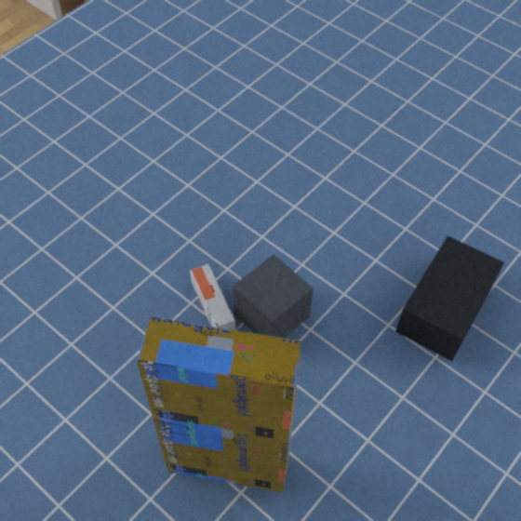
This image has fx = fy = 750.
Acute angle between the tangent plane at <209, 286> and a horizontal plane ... 0 degrees
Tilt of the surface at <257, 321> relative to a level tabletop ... 90 degrees
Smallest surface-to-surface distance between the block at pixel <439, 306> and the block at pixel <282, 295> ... 8 cm
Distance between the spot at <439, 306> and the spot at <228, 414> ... 24 cm
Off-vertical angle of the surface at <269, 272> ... 90 degrees
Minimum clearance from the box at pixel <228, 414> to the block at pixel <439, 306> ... 15 cm
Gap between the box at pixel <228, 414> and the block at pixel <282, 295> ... 9 cm
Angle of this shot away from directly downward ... 35 degrees
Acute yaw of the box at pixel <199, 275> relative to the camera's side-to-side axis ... 67 degrees
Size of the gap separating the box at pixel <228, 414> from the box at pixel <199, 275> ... 9 cm
